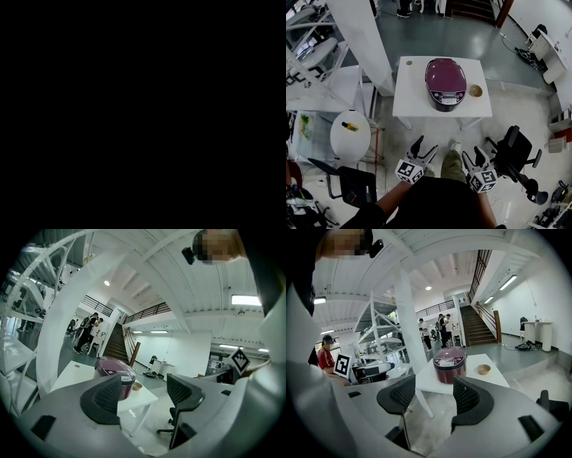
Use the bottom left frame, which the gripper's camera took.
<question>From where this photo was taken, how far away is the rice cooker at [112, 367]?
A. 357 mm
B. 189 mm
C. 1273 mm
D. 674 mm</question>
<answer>A.</answer>
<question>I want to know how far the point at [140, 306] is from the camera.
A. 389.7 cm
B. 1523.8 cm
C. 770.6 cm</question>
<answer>C.</answer>
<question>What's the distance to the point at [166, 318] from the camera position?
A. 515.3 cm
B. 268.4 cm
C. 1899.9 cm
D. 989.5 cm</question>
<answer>B.</answer>
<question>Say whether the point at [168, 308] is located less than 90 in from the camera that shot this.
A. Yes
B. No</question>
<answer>B.</answer>
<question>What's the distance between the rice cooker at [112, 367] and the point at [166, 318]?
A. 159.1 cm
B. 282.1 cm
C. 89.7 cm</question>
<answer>B.</answer>
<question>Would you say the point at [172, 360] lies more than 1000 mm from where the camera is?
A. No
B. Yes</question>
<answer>B.</answer>
